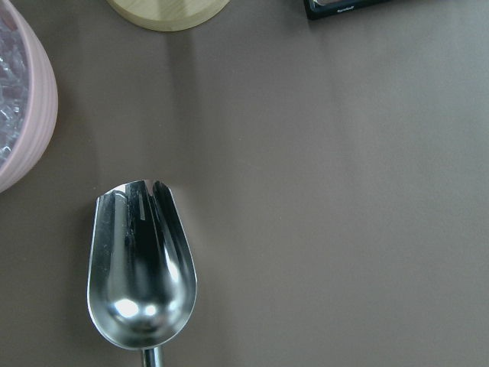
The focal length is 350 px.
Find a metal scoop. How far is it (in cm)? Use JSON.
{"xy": [141, 290], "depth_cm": 31.5}
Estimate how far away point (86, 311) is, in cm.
34.6
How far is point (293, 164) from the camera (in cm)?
34.0
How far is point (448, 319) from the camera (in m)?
0.334
